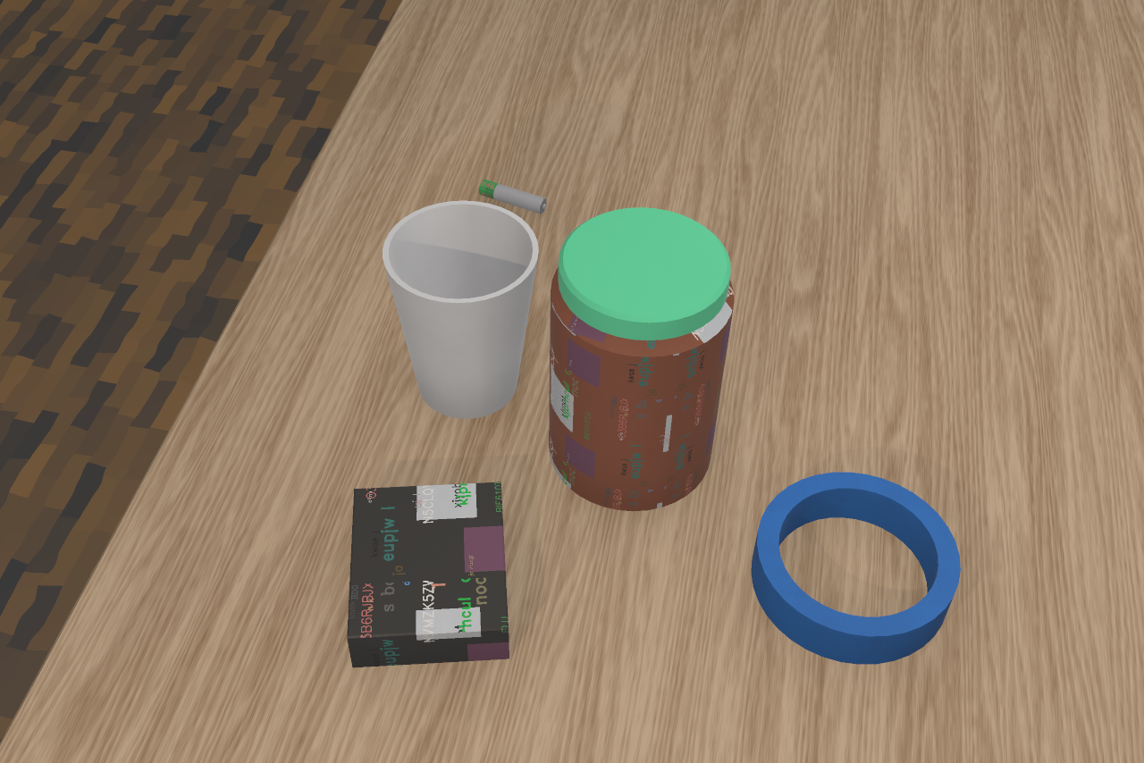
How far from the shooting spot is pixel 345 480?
2.249 ft

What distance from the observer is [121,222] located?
2.260 metres

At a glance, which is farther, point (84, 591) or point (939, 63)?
point (939, 63)

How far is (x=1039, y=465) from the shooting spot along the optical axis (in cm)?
70.2

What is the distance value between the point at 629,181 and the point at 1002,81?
30.0 centimetres

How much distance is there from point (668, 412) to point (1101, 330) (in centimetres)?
31.4

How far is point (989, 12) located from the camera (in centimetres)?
101.8

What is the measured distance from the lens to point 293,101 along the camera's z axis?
2515 millimetres

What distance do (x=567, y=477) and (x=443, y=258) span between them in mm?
138

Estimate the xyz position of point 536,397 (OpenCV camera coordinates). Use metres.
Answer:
(-0.020, 0.009, 0.729)

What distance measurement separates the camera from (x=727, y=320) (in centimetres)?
60.4

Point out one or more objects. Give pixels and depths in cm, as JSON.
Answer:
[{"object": "box", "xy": [427, 575], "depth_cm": 61.3}]

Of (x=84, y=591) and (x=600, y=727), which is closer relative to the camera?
(x=600, y=727)

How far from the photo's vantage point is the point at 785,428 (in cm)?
71.7

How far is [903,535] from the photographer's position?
26.07 inches

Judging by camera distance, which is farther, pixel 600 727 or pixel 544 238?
pixel 544 238

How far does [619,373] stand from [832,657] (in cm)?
16.8

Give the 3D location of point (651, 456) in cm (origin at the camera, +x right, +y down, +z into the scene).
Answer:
(3.8, 3.7, 63.8)
